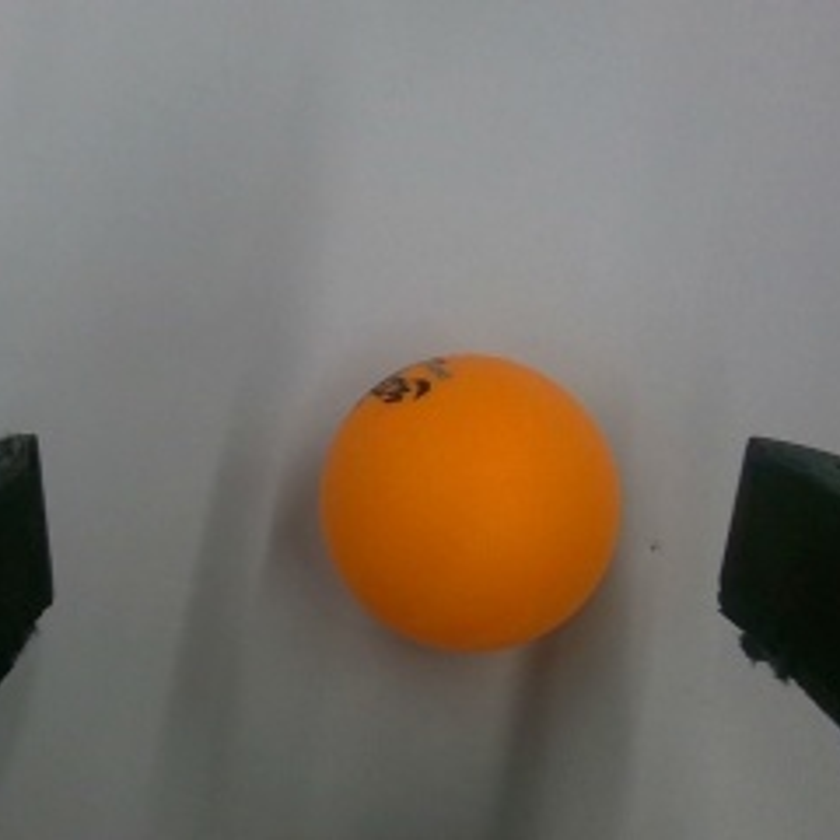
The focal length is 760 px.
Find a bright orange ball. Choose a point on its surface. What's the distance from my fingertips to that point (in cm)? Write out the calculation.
Where the fingertips would meet: pixel (383, 470), depth ≈ 11.4 cm
Bright orange ball: pixel (470, 505), depth ≈ 9.2 cm
Ahead = object depth - fingertip depth = 9.2 - 11.4 = -2.2 cm
Right of the fingertips ≈ 0.9 cm
Down from the fingertips ≈ 0.3 cm
Distance = √(ahead² + right² + down²) = √((-2.2)² + 0.9² + 0.3²) = 2.4 cm
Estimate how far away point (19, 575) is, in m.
0.087
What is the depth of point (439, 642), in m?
0.098
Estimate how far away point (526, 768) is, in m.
0.121
